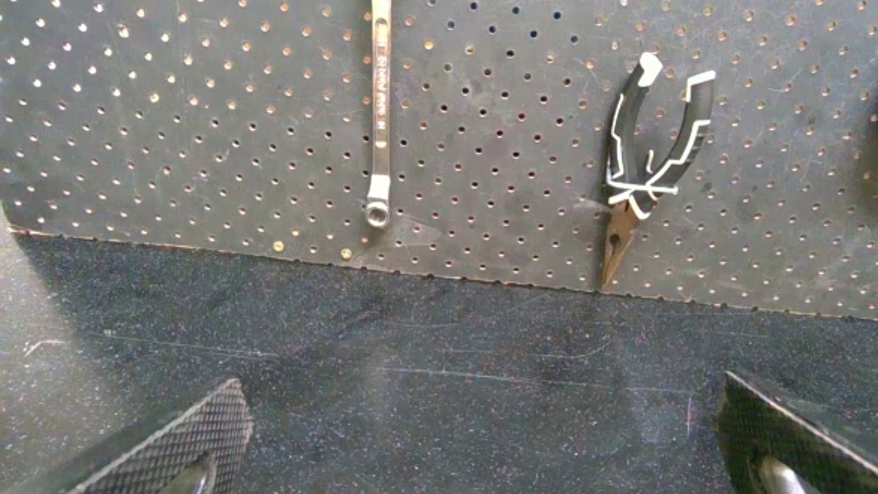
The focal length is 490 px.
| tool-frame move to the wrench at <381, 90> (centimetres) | left: 7; up: 1; forward: 24 |
